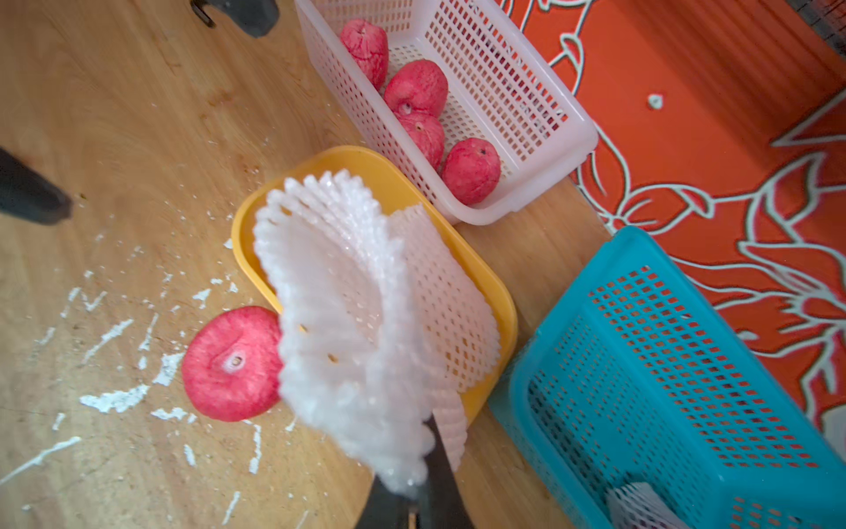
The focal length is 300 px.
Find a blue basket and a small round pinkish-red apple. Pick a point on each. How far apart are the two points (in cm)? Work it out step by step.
Blue basket: pixel (636, 393), depth ~ 37.5 cm
Small round pinkish-red apple: pixel (471, 166), depth ~ 33.9 cm
Offset across the image ~ 33.6 cm
Depth offset = 37.5 - 33.9 = 3.6 cm
Straight-line distance = sqrt(offset across the image**2 + depth offset**2) = sqrt(33.6**2 + 3.6**2) = 33.8 cm
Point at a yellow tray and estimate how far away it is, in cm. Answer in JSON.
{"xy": [406, 193], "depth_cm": 30.1}
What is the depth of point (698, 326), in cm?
32.2
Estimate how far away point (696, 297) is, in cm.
31.5
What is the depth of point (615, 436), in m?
0.343
